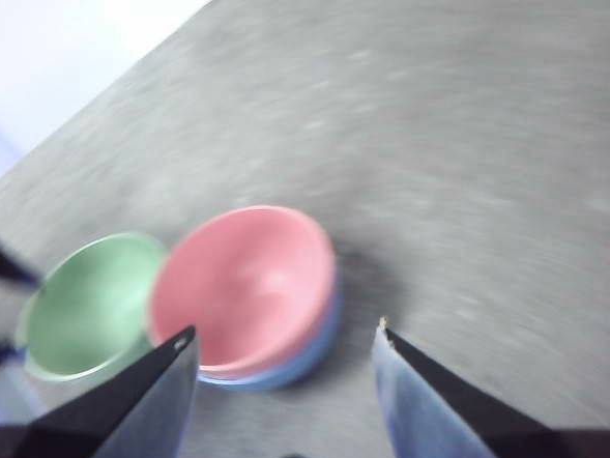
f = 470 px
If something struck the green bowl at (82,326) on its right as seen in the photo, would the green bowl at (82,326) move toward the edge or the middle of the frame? The edge
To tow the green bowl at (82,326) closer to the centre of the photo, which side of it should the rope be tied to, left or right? Right
